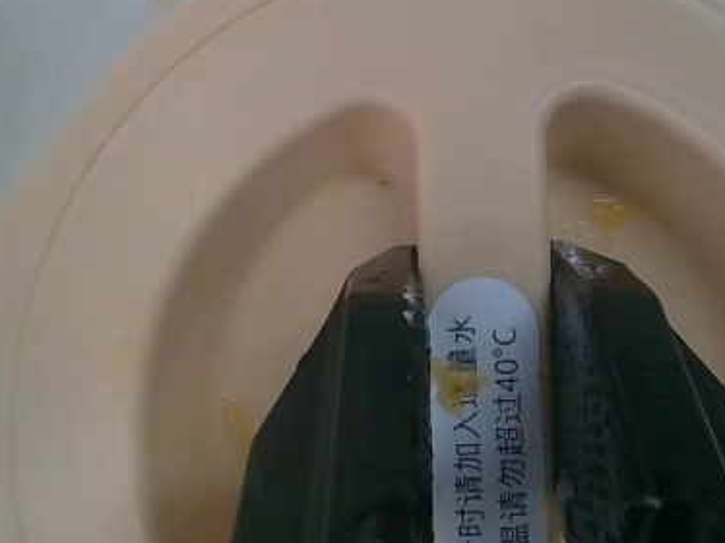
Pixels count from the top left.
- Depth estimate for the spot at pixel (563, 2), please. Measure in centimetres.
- approximately 9.8 cm
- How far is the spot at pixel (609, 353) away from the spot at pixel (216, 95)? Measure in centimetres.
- approximately 6.1 cm
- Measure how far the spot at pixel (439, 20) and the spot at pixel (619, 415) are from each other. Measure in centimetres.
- approximately 5.7 cm
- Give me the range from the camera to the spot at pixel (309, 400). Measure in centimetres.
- approximately 7.3 cm
